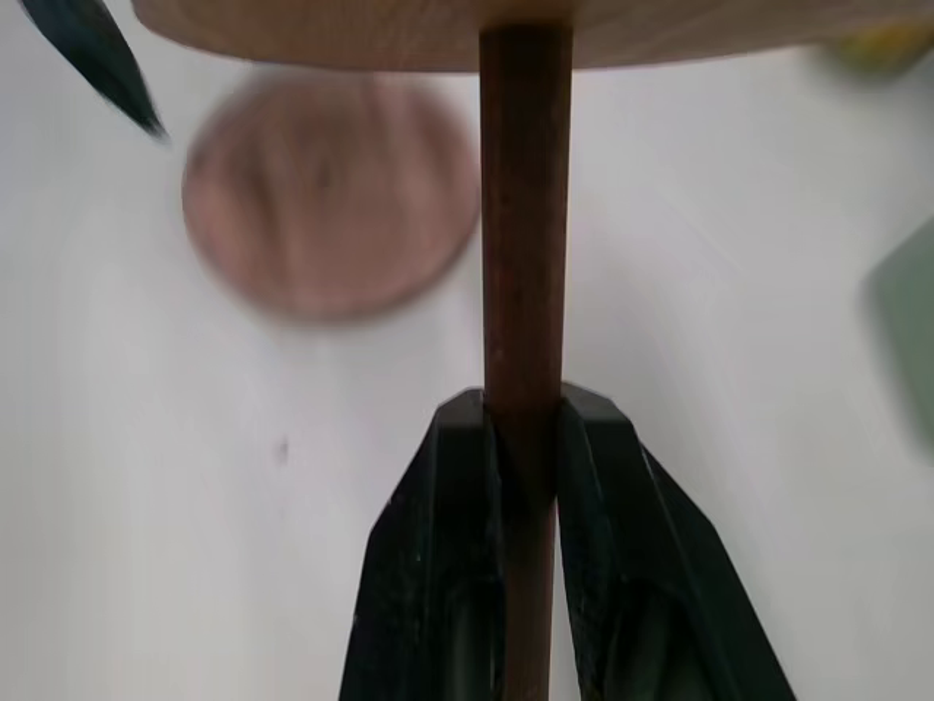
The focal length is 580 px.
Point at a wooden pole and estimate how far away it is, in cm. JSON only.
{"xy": [523, 59], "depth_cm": 8.2}
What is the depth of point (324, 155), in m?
0.264
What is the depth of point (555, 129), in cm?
8.3
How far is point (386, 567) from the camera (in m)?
0.064
